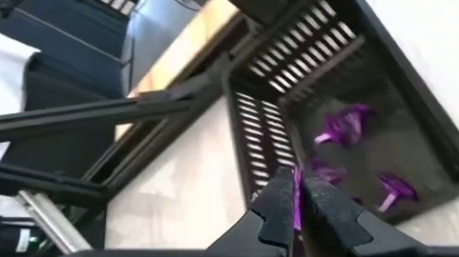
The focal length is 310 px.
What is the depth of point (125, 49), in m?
3.341
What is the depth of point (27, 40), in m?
2.448
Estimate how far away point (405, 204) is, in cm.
17.0
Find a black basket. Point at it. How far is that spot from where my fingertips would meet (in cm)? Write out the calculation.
Where the fingertips would meet: pixel (302, 189), depth ~ 10.9 cm
Black basket: pixel (325, 64), depth ~ 23.8 cm
Ahead = object depth - fingertip depth = 23.8 - 10.9 = 12.9 cm
Right of the fingertips ~ 3.0 cm
Down from the fingertips ~ -7.4 cm
Total distance = sqrt(ahead**2 + right**2 + down**2) = sqrt(12.9**2 + 3.0**2 + (-7.4)**2) = 15.2 cm
